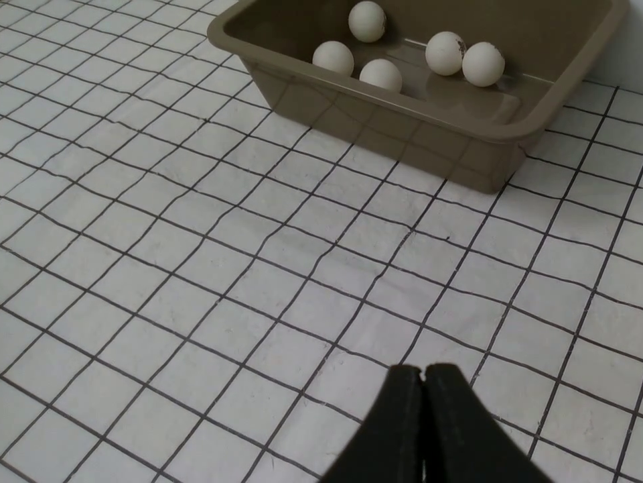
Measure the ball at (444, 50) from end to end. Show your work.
True size ≈ 4.1 cm
Edges: (439, 73), (450, 31)
Size in pixels = √((450 − 439)² + (73 − 31)²) = 43 px
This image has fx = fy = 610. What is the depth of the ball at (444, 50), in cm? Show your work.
Depth = focal length × true size ÷ size in pixels = 610 × 4.1 ÷ 43 = 58.2 cm
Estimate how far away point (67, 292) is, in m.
0.468
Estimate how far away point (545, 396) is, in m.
0.388
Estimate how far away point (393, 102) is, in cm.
45.2
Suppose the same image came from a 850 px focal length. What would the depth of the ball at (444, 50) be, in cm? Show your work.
Depth = focal length × true size ÷ size in pixels = 850 × 4.1 ÷ 43 = 81.0 cm
